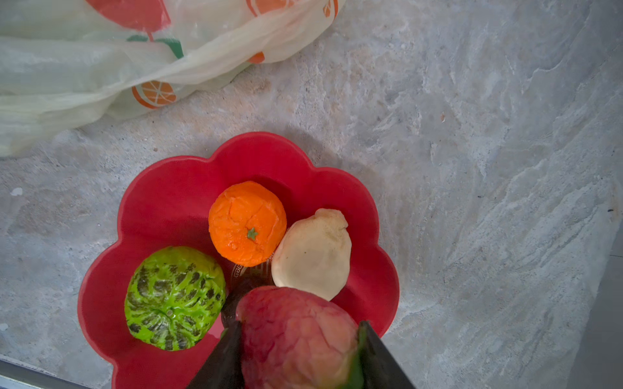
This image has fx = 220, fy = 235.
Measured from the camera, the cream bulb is 7 inches away.
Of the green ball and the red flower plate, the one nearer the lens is the green ball.
